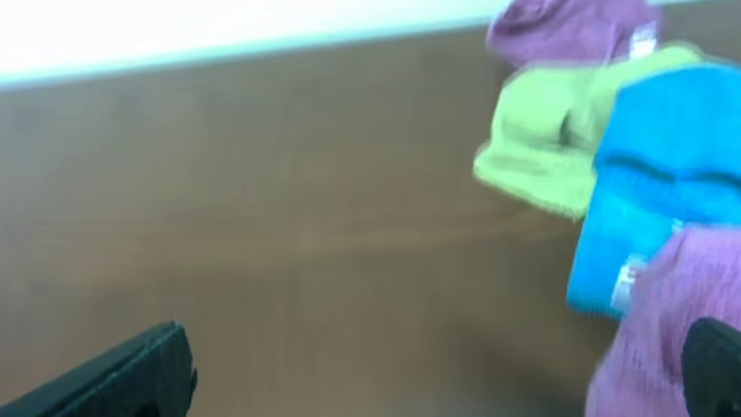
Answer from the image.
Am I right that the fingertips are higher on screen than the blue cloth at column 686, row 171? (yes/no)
no
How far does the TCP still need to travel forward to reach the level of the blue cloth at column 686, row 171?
212 millimetres
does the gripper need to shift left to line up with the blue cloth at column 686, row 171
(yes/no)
no
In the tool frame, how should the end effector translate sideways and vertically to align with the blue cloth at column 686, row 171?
156 millimetres right and 56 millimetres down
